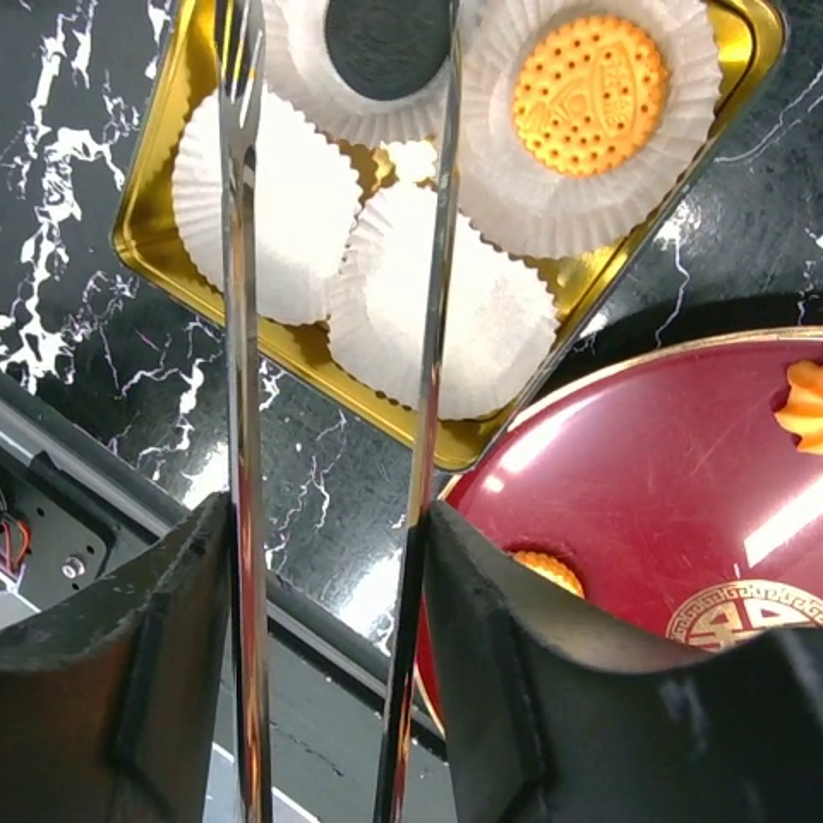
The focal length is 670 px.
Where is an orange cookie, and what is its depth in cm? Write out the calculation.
Pixel: (590, 95)
Edge pixels: (537, 43), (641, 146)
Span in pixels = √((641 - 537)² + (146 - 43)²) = 146 px
Real span ≈ 4.8 cm
Depth = focal length · real span / span in pixels = 670 · 4.8 / 146 = 22.0 cm
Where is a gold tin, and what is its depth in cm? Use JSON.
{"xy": [150, 249], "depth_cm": 27.6}
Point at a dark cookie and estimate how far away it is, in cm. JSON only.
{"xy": [384, 43], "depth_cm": 23.7}
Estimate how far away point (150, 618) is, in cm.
8.0
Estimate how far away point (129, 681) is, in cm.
6.8
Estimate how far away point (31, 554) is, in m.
0.45
